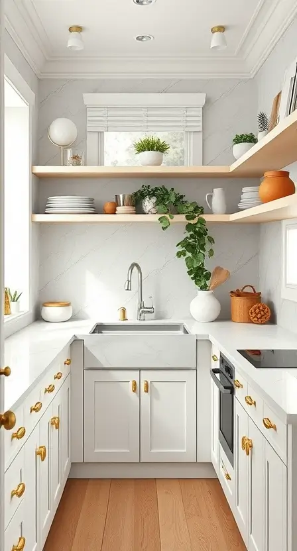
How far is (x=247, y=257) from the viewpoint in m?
3.88

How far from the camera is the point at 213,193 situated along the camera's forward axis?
146 inches

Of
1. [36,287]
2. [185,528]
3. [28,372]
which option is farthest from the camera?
[36,287]

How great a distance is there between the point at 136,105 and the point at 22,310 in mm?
1636

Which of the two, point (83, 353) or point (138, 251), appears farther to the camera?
point (138, 251)

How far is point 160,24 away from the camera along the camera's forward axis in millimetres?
3207

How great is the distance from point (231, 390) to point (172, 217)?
4.52ft

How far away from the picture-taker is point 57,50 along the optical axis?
11.8ft

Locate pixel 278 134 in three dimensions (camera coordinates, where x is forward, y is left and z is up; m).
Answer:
(2.30, -0.55, 0.60)

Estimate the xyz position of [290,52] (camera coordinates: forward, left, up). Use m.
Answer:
(2.98, -0.79, 1.23)

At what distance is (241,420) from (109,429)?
1.09m

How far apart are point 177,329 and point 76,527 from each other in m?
1.49

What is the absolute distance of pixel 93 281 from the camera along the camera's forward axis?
3865 mm

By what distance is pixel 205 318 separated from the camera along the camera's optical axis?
11.9 feet

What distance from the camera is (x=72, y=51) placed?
11.9 feet

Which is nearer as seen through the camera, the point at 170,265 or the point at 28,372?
the point at 28,372

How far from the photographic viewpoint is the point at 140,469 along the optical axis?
10.6 ft

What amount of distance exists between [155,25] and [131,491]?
8.92 ft

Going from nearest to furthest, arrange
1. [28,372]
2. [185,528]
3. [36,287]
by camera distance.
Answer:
[28,372]
[185,528]
[36,287]

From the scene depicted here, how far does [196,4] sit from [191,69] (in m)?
0.82

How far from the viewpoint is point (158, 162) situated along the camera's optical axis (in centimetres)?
360

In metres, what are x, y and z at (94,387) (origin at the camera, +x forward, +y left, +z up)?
(3.16, 0.32, -0.66)
